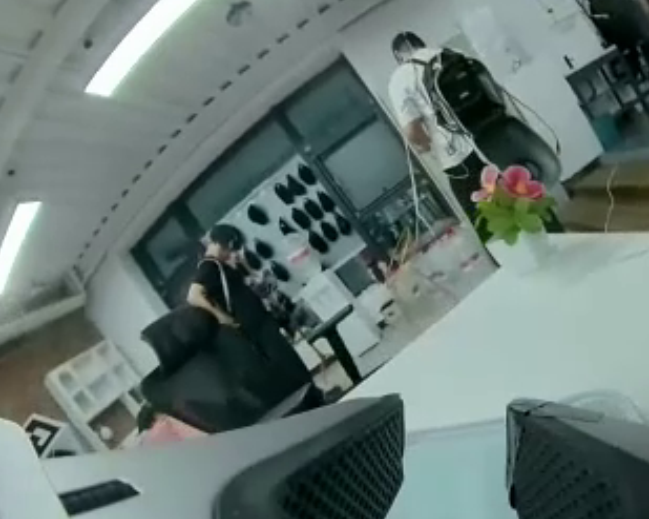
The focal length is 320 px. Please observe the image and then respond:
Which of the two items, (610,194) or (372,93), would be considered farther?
(372,93)

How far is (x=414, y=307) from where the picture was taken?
284.1 centimetres

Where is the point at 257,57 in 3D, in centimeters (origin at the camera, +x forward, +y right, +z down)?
(294.0, -77.1, -190.8)

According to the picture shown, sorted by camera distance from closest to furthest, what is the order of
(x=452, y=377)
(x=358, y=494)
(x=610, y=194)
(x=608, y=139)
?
(x=358, y=494) < (x=452, y=377) < (x=610, y=194) < (x=608, y=139)

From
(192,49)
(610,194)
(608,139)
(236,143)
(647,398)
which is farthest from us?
(236,143)

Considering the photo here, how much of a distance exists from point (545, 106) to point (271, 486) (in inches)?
113.47

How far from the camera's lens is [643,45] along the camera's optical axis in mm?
1704

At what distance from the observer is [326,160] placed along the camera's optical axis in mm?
3375

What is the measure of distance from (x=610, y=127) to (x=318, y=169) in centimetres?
288.8

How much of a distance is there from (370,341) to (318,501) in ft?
9.876

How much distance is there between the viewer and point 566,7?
1.981m

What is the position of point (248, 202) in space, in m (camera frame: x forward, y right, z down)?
(3.718, -0.855, -0.618)

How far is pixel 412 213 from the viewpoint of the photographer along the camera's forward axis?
318.1cm

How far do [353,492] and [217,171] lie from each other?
4024mm

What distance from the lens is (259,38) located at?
2675 millimetres

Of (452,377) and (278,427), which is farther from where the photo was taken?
(452,377)

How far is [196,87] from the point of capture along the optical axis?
2.849m

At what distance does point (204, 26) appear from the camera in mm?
2199

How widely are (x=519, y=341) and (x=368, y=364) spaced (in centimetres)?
259.0

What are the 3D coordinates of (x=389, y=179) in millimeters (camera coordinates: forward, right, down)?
(3198, 637, -826)

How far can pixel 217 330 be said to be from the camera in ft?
4.390

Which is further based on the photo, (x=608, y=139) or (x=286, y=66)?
(x=286, y=66)

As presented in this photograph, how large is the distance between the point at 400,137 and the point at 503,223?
3.028 meters
